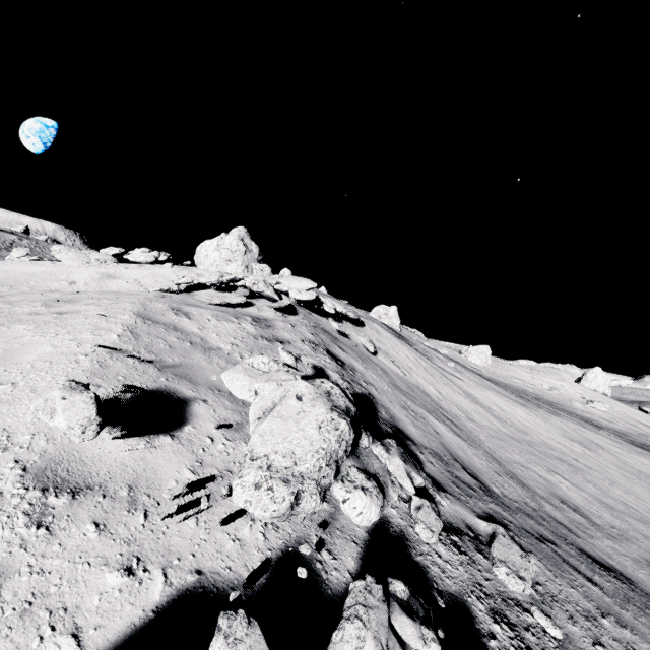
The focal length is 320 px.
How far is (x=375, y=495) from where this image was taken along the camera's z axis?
302cm

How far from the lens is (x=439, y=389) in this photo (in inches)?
503

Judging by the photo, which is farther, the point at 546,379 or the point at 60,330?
the point at 546,379

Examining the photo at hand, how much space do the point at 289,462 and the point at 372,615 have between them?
1.12 m

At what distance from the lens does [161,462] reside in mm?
3014

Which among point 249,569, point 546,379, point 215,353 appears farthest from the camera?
point 546,379

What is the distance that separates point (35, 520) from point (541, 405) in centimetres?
2879

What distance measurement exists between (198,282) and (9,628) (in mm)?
11212

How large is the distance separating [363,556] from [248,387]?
203cm

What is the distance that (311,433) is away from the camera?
2.99 meters

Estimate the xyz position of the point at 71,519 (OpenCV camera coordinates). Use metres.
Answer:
(-1.78, 1.36, 2.28)

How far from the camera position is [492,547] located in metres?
4.11

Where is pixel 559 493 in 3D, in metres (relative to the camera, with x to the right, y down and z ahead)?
(6.38, 4.58, 8.85)

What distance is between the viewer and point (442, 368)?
1817cm

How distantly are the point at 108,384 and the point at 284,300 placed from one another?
26.1ft

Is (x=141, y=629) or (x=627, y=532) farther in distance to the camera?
(x=627, y=532)

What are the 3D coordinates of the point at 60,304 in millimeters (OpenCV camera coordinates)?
(-5276, -415, 6480)

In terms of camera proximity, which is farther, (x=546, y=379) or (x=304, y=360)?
(x=546, y=379)

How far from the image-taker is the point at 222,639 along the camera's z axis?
5.79 ft

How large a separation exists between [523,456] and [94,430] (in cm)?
1173

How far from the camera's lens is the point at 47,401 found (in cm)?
264

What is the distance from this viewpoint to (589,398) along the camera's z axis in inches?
1364

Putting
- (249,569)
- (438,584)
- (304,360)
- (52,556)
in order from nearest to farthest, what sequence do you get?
(52,556) < (249,569) < (438,584) < (304,360)
